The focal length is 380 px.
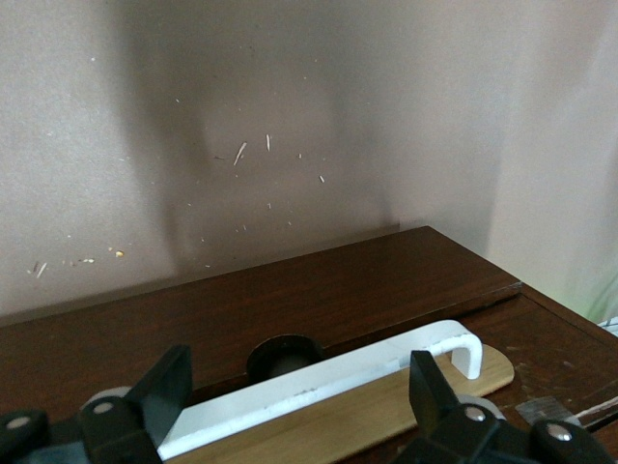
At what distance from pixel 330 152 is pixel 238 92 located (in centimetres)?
7.8

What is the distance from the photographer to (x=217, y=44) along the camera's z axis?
8.80 inches

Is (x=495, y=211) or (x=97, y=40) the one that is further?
(x=495, y=211)

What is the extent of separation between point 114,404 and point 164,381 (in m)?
0.017

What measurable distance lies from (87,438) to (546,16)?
0.394 metres

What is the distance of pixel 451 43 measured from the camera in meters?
0.278

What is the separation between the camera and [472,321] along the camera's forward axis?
0.702 feet

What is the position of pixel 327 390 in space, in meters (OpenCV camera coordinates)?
(0.006, 0.059, 0.144)

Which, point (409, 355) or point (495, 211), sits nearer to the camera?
point (409, 355)

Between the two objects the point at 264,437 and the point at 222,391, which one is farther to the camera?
the point at 222,391

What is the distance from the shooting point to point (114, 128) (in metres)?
0.221

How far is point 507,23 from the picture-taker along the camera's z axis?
28.8cm

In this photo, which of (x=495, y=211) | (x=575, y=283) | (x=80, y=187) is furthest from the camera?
(x=575, y=283)

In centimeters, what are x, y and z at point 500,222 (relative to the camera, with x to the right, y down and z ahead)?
(18.9, -1.3, 37.3)

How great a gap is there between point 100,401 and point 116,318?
128 millimetres

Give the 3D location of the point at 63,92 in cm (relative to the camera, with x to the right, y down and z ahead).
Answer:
(-13.8, -8.0, 20.5)

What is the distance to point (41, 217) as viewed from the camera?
0.225m

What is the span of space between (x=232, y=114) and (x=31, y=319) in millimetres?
190

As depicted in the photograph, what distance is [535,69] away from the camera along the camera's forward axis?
31.5 centimetres

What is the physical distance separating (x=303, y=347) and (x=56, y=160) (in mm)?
179

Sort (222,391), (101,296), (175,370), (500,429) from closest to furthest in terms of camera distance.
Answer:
(500,429) → (175,370) → (222,391) → (101,296)

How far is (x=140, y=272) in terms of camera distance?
0.853 feet

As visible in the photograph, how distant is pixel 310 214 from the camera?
0.291 metres
